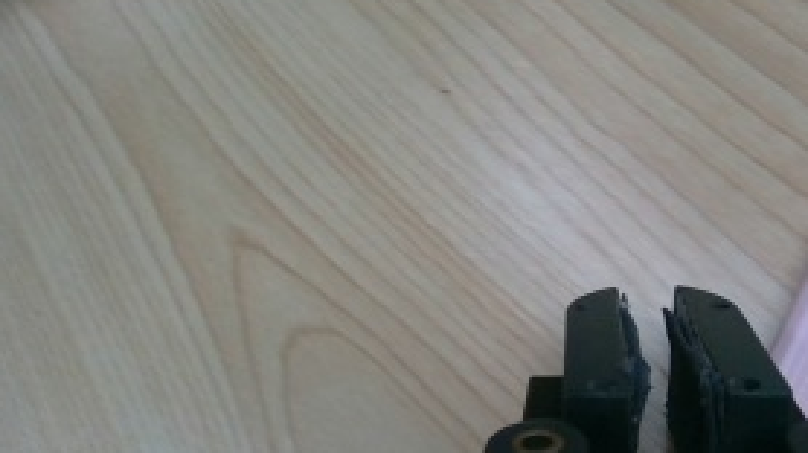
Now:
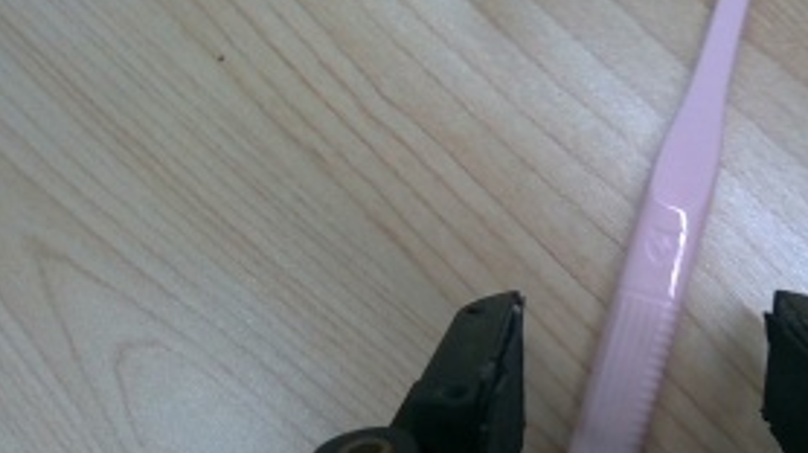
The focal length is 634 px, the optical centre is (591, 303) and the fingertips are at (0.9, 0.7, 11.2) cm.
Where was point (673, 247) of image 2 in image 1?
out of view
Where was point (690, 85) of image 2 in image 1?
out of view
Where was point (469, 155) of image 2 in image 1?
[676, 174]
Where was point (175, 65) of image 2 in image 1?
[402, 96]
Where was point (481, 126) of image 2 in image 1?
[688, 151]
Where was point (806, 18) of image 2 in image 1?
out of view
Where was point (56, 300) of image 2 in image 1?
[242, 285]
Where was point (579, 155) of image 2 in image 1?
[783, 176]
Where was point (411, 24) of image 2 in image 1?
[625, 71]
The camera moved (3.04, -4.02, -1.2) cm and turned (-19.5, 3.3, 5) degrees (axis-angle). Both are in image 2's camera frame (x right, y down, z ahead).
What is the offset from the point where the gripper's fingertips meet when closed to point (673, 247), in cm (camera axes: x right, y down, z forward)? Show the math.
Same point in image 1: out of view, so can't triangulate
Depth ≈ 12.1 cm
Right of the camera = (x - centre x) · depth / focal length = (673 - 591) · 12.1 / 634 = 1.6 cm
Down from the camera = (y - centre y) · depth / focal length = (247 - 303) · 12.1 / 634 = -1.1 cm
From the fingertips = (right, down, depth) - fingertips = (1.6, -1.1, 12.1) - (0.9, 0.7, 11.2) = (0.7, -1.8, 0.9) cm
Would closing now pinch that exact spot? maybe
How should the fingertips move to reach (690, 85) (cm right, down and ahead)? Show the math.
Same point in image 1: out of view, so can't triangulate
Depth ≈ 12.3 cm
Right of the camera = (x - centre x) · depth / focal length = (690 - 591) · 12.3 / 634 = 1.9 cm
Down from the camera = (y - centre y) · depth / focal length = (85 - 303) · 12.3 / 634 = -4.2 cm
From the fingertips = (right, down, depth) - fingertips = (1.9, -4.2, 12.3) - (0.9, 0.7, 11.2) = (1.0, -4.9, 1.1) cm
Would closing now pinch that exact spot? no
